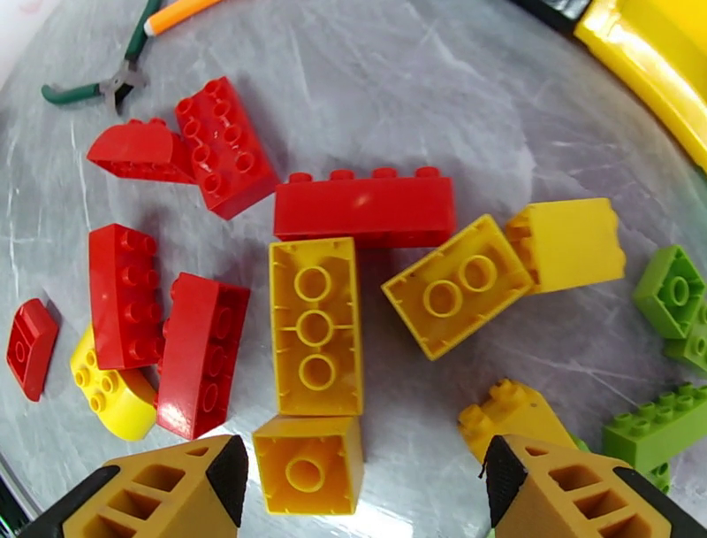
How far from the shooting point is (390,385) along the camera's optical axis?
14.9 centimetres

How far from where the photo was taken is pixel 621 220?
0.488 ft

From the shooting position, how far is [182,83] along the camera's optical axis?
17.8 centimetres

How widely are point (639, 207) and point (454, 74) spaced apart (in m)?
0.117

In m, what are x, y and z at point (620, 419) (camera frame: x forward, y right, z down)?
(0.127, 0.117, 0.068)

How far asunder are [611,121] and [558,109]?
35mm

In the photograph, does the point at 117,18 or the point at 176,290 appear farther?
the point at 117,18

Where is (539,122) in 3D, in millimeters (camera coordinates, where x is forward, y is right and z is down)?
(158, 87, -73)

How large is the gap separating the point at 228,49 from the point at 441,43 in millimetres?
121

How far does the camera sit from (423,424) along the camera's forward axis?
146 mm

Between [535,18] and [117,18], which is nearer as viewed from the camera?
[535,18]

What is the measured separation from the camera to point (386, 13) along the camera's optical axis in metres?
0.172

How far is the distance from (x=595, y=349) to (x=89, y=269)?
0.770ft

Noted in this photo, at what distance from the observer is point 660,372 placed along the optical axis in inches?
5.40

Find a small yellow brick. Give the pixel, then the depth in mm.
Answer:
[310, 464], 112 mm

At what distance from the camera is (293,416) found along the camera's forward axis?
0.427ft

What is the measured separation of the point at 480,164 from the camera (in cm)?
15.7

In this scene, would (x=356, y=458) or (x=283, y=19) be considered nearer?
(x=356, y=458)
